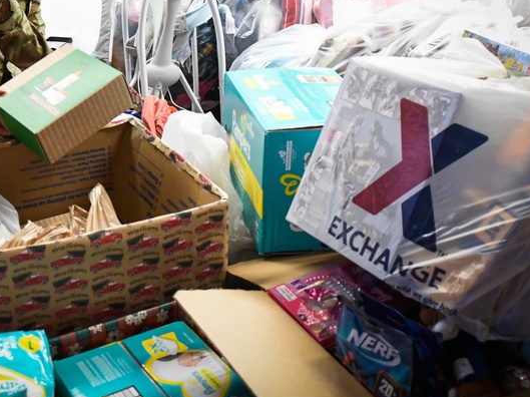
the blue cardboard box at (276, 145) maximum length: 0.35m
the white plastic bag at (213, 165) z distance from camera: 2.20m
